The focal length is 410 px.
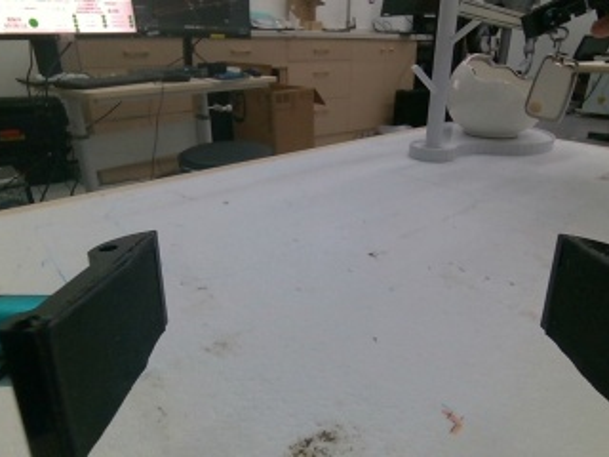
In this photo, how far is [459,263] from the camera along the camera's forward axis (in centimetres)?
27.4

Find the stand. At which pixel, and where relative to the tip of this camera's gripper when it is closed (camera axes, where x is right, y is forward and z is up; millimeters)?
(440,77), offset (150, 373, 187)

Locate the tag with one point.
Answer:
(550, 86)

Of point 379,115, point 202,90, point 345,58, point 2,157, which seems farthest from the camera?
point 379,115

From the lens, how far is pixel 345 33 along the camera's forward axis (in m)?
2.858

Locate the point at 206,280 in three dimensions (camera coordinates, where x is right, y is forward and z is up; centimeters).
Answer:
(-6.0, 25.7, -3.2)

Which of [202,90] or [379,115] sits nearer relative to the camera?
[202,90]

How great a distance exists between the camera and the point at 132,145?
1.981 m

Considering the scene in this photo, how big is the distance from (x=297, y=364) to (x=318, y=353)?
0.012 meters

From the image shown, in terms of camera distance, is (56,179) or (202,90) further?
(56,179)

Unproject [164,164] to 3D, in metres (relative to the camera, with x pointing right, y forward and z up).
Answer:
(-0.707, 2.101, 0.323)

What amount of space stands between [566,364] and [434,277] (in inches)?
3.45

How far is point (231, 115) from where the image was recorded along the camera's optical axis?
7.922 feet

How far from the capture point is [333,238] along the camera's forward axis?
310mm

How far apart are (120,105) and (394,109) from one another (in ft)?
7.130

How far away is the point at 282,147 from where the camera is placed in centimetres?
239.5

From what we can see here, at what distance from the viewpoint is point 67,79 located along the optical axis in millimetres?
1469

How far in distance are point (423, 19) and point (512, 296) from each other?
3.657m

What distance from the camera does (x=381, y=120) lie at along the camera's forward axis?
10.943ft
